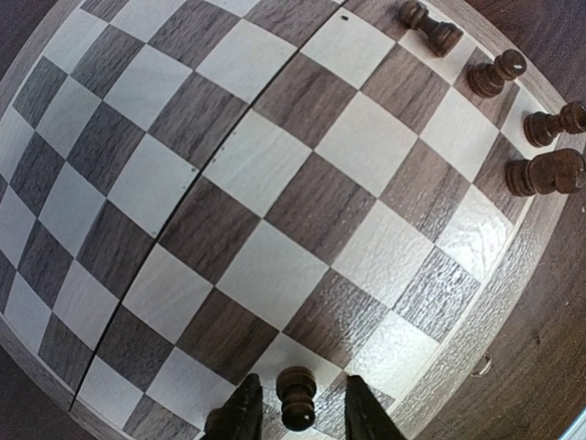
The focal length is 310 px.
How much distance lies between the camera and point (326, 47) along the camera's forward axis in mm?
108

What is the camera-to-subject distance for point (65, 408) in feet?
0.352

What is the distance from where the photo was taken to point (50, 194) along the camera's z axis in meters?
0.105

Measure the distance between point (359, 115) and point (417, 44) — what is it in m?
0.045

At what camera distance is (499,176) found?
114mm

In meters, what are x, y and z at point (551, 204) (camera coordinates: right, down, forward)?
(0.122, -0.012, 0.116)

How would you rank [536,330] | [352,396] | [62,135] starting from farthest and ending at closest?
[536,330]
[62,135]
[352,396]

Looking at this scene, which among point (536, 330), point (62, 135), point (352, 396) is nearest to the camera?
point (352, 396)

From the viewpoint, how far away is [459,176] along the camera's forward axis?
0.371 ft

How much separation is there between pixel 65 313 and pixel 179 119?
0.098 m

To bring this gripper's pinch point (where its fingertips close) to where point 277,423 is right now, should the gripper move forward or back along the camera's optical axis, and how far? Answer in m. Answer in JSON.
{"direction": "forward", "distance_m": 0.020}

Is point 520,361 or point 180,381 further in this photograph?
point 520,361

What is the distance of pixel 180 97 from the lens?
4.20 inches

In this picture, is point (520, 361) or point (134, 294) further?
point (520, 361)

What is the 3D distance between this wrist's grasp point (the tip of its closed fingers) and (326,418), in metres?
0.035

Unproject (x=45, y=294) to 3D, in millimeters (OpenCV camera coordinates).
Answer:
(-118, 30, 106)

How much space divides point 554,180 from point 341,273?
0.298 feet

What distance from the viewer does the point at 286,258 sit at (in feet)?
0.362

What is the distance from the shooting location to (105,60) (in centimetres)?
10.5

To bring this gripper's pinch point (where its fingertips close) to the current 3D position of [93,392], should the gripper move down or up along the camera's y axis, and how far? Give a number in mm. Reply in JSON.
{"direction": "down", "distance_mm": 23}

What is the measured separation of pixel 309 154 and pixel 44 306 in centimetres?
13.8

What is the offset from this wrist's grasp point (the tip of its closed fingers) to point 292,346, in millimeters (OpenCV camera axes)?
(-5, -9, 19)

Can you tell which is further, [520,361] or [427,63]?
[520,361]

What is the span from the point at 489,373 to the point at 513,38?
207 millimetres

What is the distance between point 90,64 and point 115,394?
150 mm

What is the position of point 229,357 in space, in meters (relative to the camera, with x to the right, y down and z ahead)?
(-0.028, 0.050, 0.111)

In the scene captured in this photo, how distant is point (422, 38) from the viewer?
0.361 feet
